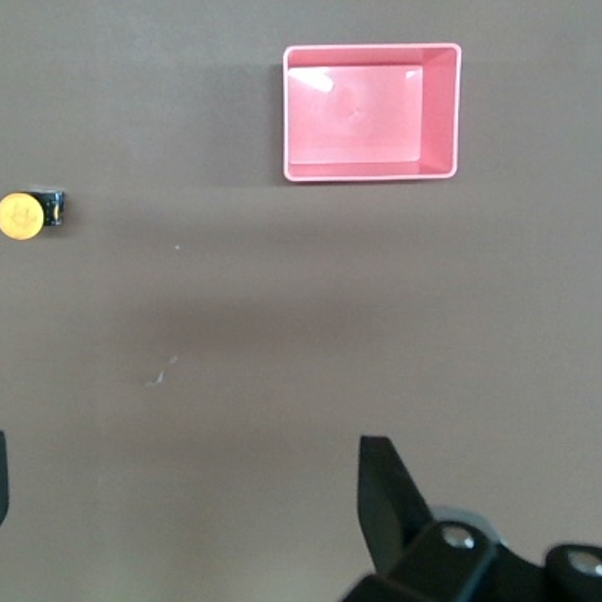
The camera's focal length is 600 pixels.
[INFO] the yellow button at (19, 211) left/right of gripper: Left.
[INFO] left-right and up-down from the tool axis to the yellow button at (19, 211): Left by 15.9 centimeters, up by 3.9 centimeters.
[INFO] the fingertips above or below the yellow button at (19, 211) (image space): Below.
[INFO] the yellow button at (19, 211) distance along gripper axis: 33.9 centimeters.
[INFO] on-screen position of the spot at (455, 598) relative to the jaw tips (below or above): Below.
